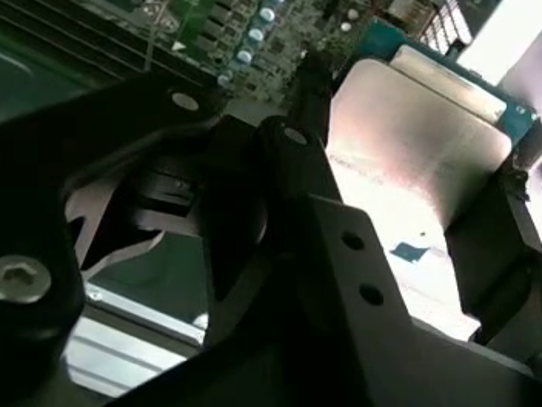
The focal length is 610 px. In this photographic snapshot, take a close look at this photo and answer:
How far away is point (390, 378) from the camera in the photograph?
0.218 ft

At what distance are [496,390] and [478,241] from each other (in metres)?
0.06

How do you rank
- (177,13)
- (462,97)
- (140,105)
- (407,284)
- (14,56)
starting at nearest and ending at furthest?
(140,105)
(462,97)
(177,13)
(14,56)
(407,284)

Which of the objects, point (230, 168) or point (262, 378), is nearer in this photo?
point (262, 378)

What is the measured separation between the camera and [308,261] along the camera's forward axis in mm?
82

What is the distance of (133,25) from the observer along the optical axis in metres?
0.36

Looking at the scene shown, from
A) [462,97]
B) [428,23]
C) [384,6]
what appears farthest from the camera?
[384,6]

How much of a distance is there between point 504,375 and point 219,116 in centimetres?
6.5

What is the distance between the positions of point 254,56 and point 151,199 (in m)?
0.27

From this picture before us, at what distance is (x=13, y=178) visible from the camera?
0.08m

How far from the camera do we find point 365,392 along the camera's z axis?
0.06 meters

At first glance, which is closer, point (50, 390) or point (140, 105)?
point (50, 390)

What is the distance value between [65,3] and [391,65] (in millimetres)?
274

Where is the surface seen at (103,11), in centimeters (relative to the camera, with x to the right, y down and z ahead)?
(-9.3, -10.8, 35.4)

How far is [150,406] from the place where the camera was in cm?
6.5

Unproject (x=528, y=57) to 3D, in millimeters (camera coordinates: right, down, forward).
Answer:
(155, -88, 349)

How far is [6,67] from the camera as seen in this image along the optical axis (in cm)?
37.0

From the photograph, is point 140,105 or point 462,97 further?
point 462,97

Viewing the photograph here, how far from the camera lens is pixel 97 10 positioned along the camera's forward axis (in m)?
0.35

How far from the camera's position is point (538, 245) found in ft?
0.40

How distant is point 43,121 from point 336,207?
0.143 ft

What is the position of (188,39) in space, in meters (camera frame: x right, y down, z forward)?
(-0.046, -0.094, 0.357)

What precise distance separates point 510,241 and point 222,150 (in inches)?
2.51
